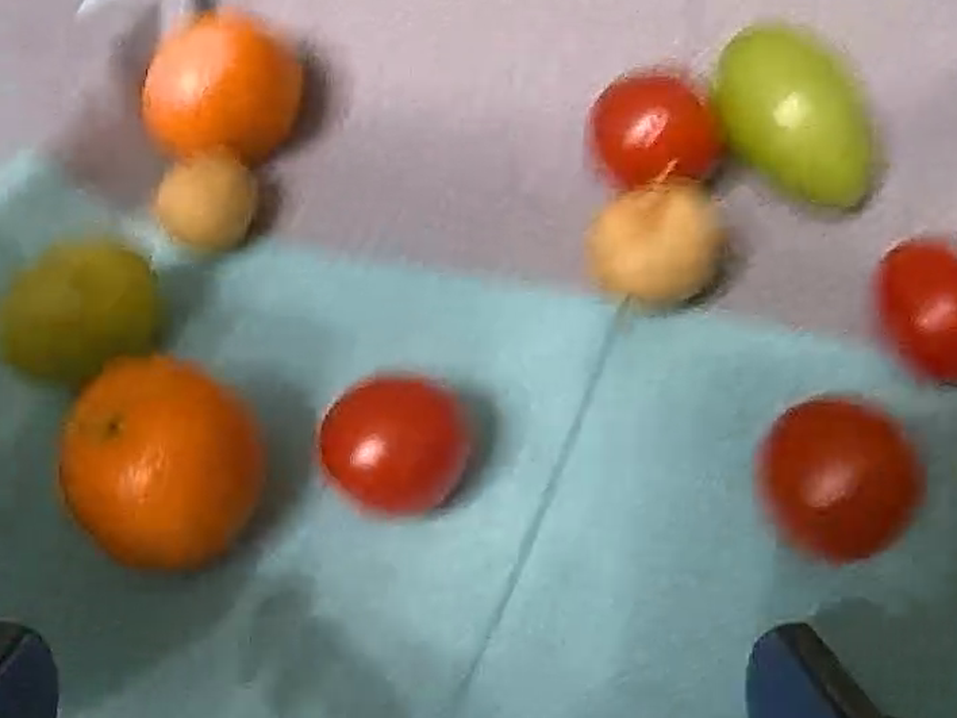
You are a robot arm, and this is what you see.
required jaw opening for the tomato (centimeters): 2.9
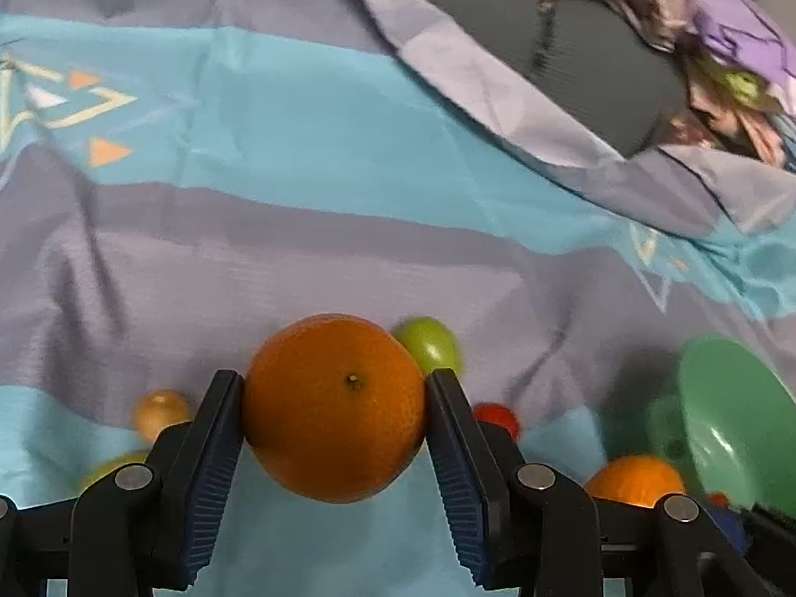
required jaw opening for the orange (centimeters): 4.0
